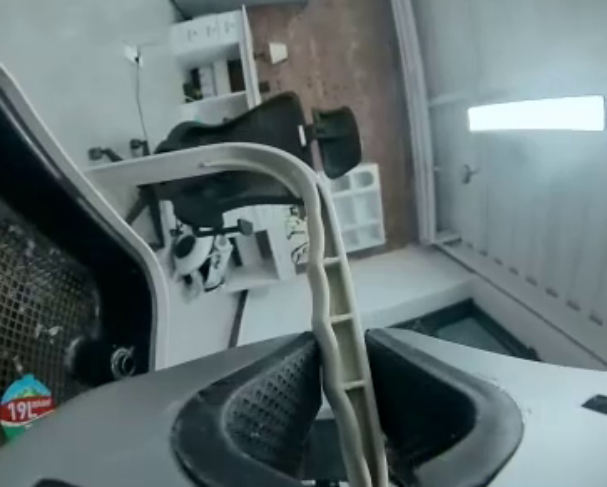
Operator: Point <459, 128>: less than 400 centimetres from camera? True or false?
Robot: True.
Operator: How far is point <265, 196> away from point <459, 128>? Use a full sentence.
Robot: Point <265, 196> and point <459, 128> sit about 243.3 centimetres from each other.
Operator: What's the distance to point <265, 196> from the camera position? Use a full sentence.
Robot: Point <265, 196> has a depth from the camera of 104.7 centimetres.
